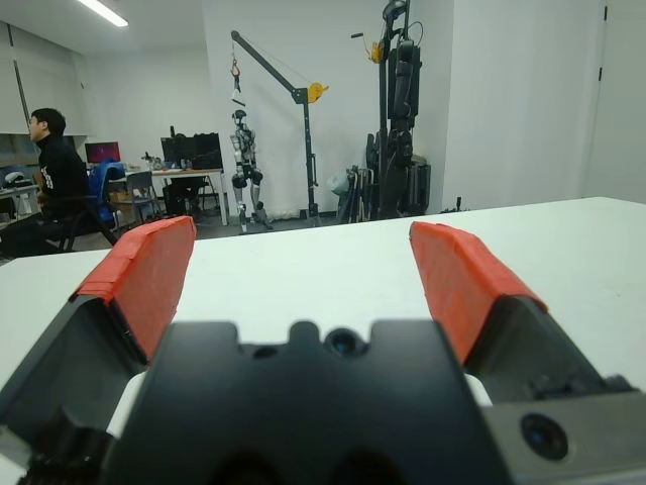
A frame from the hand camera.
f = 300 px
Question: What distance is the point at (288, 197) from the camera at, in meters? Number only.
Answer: 2.582

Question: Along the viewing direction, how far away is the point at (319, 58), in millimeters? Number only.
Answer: 2221

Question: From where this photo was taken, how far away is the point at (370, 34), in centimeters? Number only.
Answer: 216.2

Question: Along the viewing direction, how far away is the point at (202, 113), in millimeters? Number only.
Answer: 3320

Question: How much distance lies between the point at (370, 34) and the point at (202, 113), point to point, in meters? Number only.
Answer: 1.966

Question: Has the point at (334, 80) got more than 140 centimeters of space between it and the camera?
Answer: Yep

